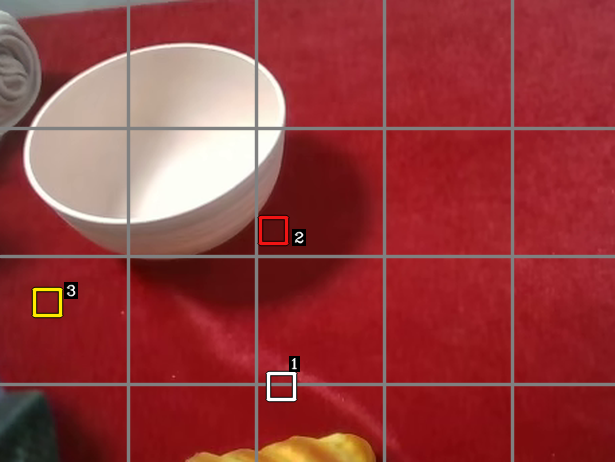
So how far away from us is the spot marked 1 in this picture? 39.7 cm.
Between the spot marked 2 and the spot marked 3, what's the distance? 15.6 cm.
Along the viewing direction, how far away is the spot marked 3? 45.6 cm.
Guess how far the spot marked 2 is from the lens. 47.9 cm.
